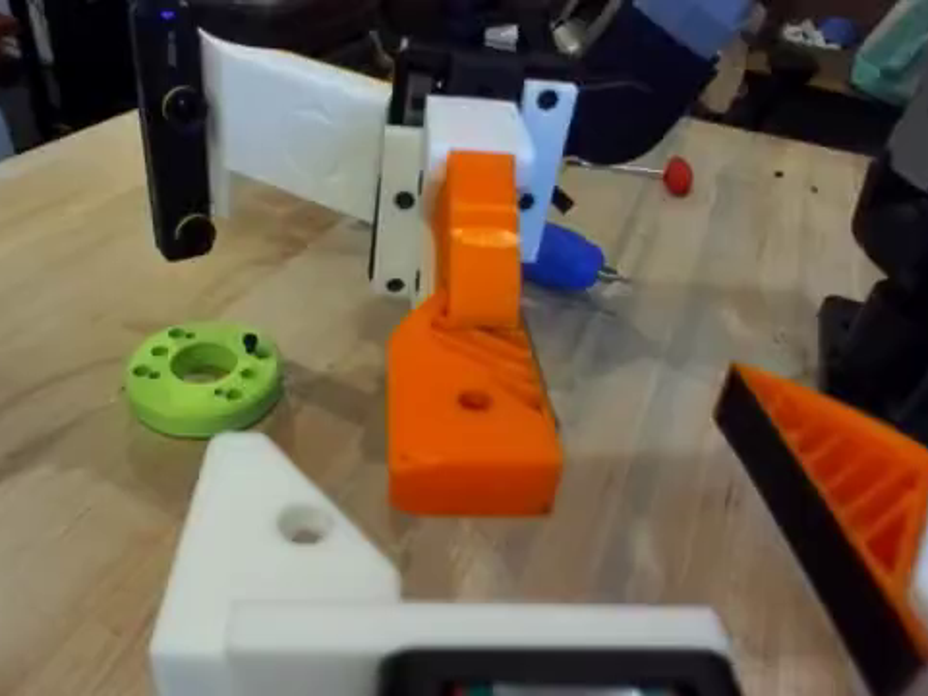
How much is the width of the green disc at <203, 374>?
86 mm.
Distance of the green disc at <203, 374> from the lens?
431 mm.
